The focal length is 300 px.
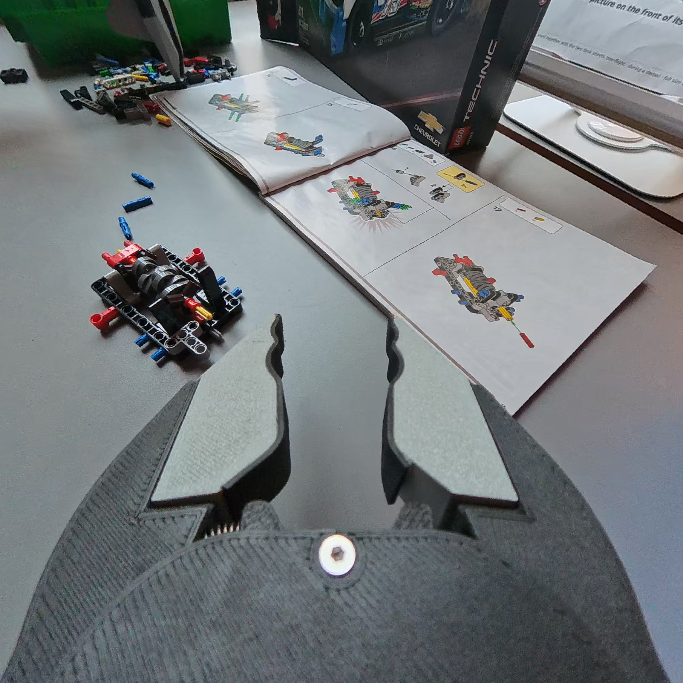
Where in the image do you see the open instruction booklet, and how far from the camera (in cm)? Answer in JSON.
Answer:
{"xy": [365, 172], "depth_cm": 30.4}

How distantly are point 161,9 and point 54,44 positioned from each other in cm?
17.8

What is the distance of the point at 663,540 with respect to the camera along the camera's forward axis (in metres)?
0.150

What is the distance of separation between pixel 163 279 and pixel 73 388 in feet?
0.270

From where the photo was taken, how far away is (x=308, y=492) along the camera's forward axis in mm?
153

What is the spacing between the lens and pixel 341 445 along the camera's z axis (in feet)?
0.545

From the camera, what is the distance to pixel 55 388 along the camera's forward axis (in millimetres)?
174

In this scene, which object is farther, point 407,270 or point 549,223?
point 549,223

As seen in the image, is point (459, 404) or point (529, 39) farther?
point (529, 39)

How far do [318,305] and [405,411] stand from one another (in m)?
0.147

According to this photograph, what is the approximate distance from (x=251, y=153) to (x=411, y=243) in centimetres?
18.7

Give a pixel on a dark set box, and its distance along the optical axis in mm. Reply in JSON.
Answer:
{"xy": [405, 43], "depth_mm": 324}

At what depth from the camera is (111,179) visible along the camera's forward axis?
285mm

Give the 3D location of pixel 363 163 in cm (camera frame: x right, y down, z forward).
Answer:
(2.2, -18.2, 31.3)

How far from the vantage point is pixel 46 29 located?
38.6 cm

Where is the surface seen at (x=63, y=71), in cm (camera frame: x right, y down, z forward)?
(-37.4, -36.4, 40.7)

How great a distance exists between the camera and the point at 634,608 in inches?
1.89

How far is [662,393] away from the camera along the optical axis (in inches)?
7.63

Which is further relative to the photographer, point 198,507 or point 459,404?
point 459,404
